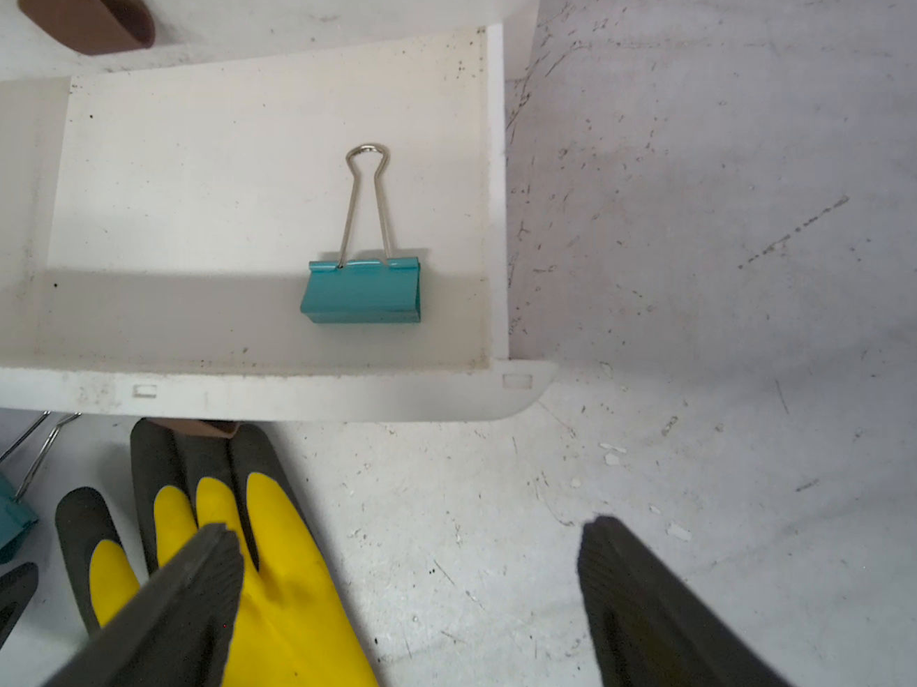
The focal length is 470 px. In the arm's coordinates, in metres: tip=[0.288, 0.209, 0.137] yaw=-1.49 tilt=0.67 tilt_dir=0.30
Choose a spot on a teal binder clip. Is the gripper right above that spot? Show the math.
Teal binder clip: at (354, 291)
Spot straight below the gripper: (451, 450)
Gap right in the image ≈ -0.041 m
Gap up in the image ≈ 0.066 m
Image right, in the arm's axes = (cos(yaw), sin(yaw)) = (cos(-1.49), sin(-1.49)) = (0.081, -0.997)
Image up, in the arm's axes = (-sin(yaw), cos(yaw)) = (0.997, 0.081)
Move = gap right × image right + gap up × image up = -0.041 × (0.081, -0.997) + 0.066 × (0.997, 0.081) = (0.062, 0.046) m
New position = tip + move = (0.288, 0.209) + (0.062, 0.046) = (0.350, 0.255) m
Length of the move = √(0.062² + 0.046²) = 0.077 m
Lined up (within 0.02 m)? 0.077 ≥ 0.02, so no
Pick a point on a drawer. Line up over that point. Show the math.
Drawer: at (113, 219)
Spot straight below the gripper: (451, 450)
Gap right in the image ≈ -0.178 m
Gap up in the image ≈ 0.106 m
Image right, in the arm's axes = (cos(yaw), sin(yaw)) = (cos(-1.49), sin(-1.49)) = (0.081, -0.997)
Image up, in the arm's axes = (-sin(yaw), cos(yaw)) = (0.997, 0.081)
Move = gap right × image right + gap up × image up = -0.178 × (0.081, -0.997) + 0.106 × (0.997, 0.081) = (0.091, 0.186) m
New position = tip + move = (0.288, 0.209) + (0.091, 0.186) = (0.379, 0.395) m
Length of the move = √(0.091² + 0.186²) = 0.207 m
Lined up before moving (within 0.02 m)? 0.207 ≥ 0.02, so no
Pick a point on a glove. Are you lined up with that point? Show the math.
Glove: at (201, 480)
Spot straight below the gripper: (451, 450)
Gap right in the image ≈ -0.105 m
Gap up in the image ≈ -0.012 m
Image right, in the arm's axes = (cos(yaw), sin(yaw)) = (cos(-1.49), sin(-1.49)) = (0.081, -0.997)
Image up, in the arm's axes = (-sin(yaw), cos(yaw)) = (0.997, 0.081)
Move = gap right × image right + gap up × image up = -0.105 × (0.081, -0.997) + (-0.012) × (0.997, 0.081) = (-0.020, 0.104) m
New position = tip + move = (0.288, 0.209) + (-0.020, 0.104) = (0.268, 0.313) m
Length of the move = √((-0.020)² + 0.104²) = 0.106 m
Lined up (within 0.02 m)? 0.106 ≥ 0.02, so no
